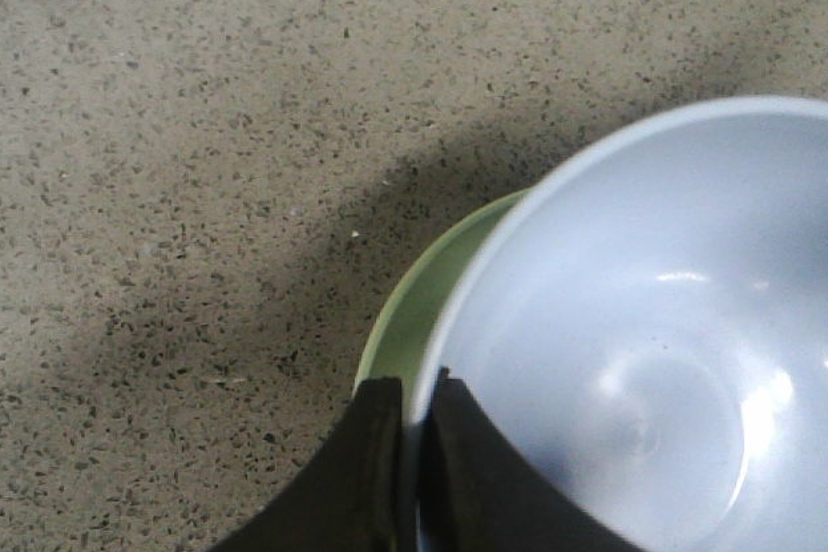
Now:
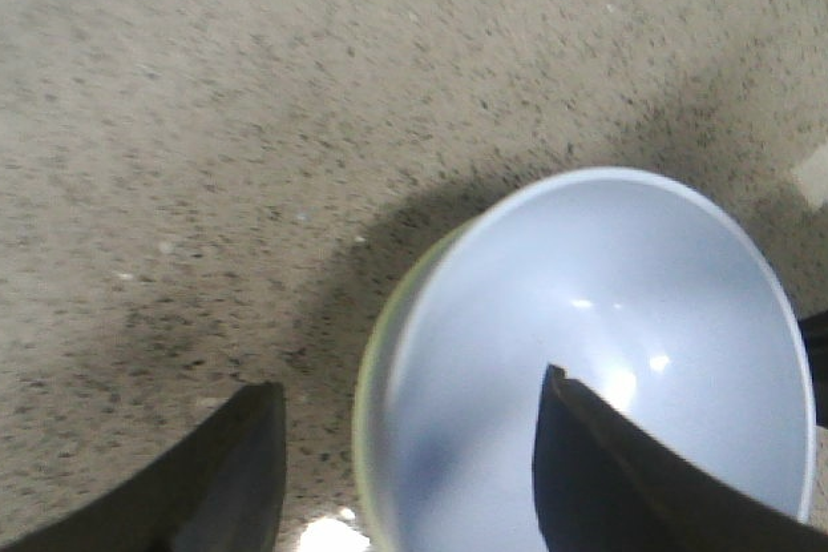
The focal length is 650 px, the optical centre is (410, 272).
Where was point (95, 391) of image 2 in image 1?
[72, 404]
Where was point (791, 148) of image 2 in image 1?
hidden
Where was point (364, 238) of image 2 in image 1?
[360, 233]
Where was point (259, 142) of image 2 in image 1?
[247, 133]
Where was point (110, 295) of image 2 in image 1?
[89, 302]
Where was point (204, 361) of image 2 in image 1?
[188, 369]
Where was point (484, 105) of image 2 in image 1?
[489, 88]
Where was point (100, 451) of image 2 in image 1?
[78, 468]
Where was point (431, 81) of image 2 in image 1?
[431, 63]
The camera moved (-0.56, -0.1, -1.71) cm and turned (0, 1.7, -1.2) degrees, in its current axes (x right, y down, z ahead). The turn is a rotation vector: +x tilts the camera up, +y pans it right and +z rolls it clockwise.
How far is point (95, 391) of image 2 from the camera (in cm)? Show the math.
Match in image 1: (72, 404)
Lens distortion: small
With the camera's turn undone = (72, 404) rotated by (0, -1.7, 1.2) degrees = (44, 399)
Disparity in x = 44 − 95 = -51 px
Pixels from centre = 44 − 410 = -366 px
Depth = (focal length × move right − pixels from centre × move ahead) / disparity = (650 × (-0.56) − (-366) × (-1.71)) / (-51) = (-364 − 625.86) / (-51) = -989.86 / (-51) = 19.4 cm
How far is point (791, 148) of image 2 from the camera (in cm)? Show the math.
Match in image 1: hidden, so can't triangulate
Estimated depth ≈ 27.4 cm
